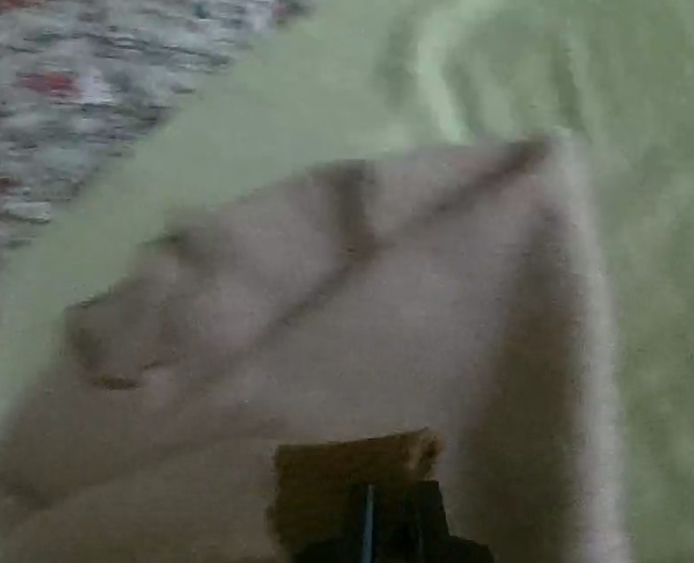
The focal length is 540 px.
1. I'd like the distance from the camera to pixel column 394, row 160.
22.1 centimeters
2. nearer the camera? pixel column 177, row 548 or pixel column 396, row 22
pixel column 177, row 548
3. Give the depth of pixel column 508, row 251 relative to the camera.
17.9 centimeters
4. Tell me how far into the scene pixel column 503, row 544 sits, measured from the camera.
13.7 centimeters
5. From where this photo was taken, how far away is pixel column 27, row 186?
47.6 centimeters
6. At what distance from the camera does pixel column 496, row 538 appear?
13.9 centimeters
